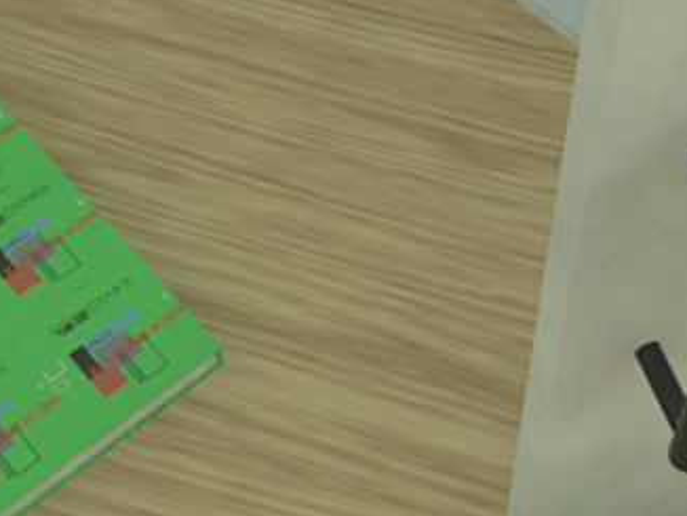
(1) The point at <93, 434> from the point at <527, 314>, distance? Give it in millimeters.
Solution: 181 mm
(2) Guess how far the point at <578, 356> is from the lens. Give it in millimeters.
Solution: 436 mm
(3) For the point at <140, 373> and the point at <654, 350>, whose distance to the camera is larger?
Solution: the point at <140, 373>
(4) Is the point at <108, 276> more remote from the camera than the point at <603, 241>? Return a boolean.
Solution: true
(5) Please report the distance between the lens and the point at <93, 434>. Give it in millimeters.
Solution: 615 mm
